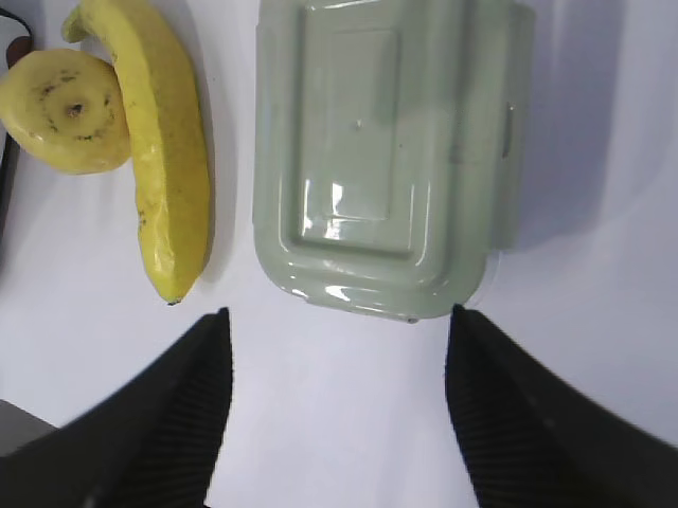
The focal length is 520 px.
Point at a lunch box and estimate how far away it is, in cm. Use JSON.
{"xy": [386, 160], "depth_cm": 18.9}
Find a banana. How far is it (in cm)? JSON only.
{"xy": [160, 160], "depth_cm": 27.3}
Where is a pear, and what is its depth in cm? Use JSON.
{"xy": [65, 111], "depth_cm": 27.6}
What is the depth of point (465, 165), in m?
0.177
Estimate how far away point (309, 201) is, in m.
0.207
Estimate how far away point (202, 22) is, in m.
0.297
